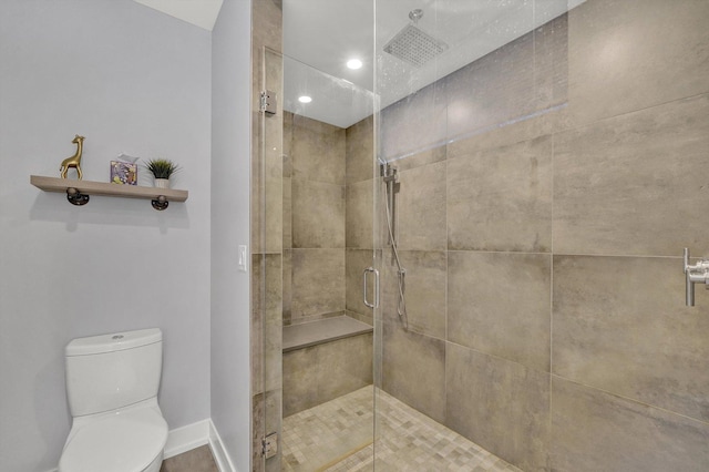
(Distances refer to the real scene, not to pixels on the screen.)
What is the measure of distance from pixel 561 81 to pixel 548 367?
1.26 metres

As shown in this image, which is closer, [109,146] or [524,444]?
[524,444]

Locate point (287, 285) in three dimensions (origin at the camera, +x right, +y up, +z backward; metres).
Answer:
(-0.45, -0.33, -1.99)

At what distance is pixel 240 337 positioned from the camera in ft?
4.98

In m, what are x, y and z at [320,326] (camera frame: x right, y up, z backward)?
(-0.23, -0.61, -2.02)

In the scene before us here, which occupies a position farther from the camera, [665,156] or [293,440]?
[293,440]

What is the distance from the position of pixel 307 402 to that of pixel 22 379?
146cm

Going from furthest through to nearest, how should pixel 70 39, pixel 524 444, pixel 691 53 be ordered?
pixel 70 39
pixel 524 444
pixel 691 53

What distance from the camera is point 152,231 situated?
1841 mm

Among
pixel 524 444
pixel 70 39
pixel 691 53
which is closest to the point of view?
pixel 691 53

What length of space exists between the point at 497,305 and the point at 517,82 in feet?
3.45

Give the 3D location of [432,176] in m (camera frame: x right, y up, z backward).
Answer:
(0.40, 0.30, -1.51)

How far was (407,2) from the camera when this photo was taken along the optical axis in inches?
55.6

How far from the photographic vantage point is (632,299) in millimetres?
1166

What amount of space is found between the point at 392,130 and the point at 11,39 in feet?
6.46

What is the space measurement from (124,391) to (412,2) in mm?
2418

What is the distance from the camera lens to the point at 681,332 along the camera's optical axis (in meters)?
1.07

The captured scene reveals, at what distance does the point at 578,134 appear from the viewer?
4.14 ft

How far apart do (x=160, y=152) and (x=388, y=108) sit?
145cm

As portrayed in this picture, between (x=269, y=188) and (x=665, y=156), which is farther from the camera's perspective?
(x=269, y=188)

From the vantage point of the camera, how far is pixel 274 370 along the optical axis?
1.49 m

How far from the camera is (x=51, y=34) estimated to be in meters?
1.59

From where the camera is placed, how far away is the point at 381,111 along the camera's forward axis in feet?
4.76
